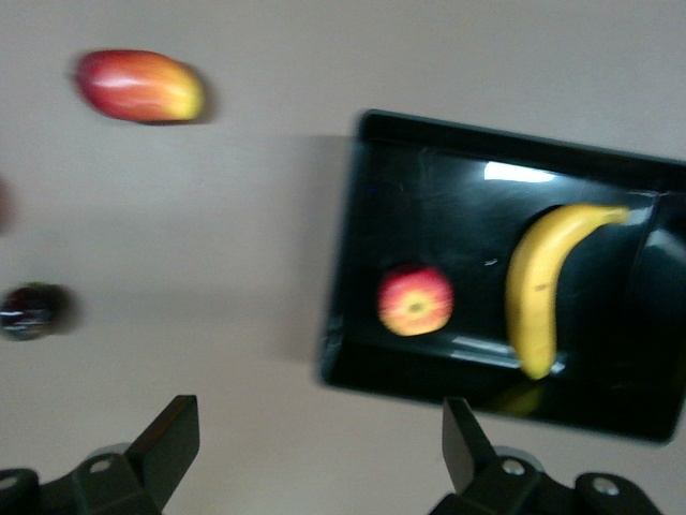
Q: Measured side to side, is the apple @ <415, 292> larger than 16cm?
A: Nope
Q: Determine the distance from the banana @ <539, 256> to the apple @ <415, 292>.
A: 13.0cm
